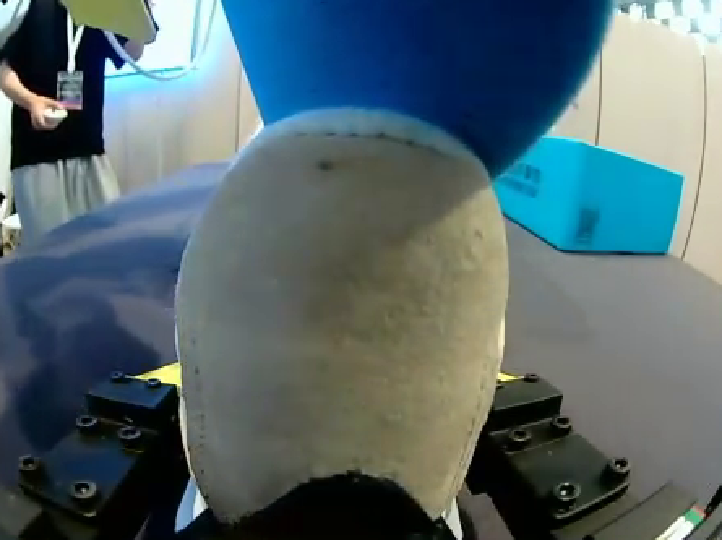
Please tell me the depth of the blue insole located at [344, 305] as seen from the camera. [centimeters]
5.3 cm

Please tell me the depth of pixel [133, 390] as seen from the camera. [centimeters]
7.3 cm

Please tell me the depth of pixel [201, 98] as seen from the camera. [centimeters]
163.2 cm

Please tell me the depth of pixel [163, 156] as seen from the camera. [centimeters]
171.4 cm

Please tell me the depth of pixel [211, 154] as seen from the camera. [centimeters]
178.3 cm

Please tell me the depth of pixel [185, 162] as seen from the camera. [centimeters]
176.7 cm

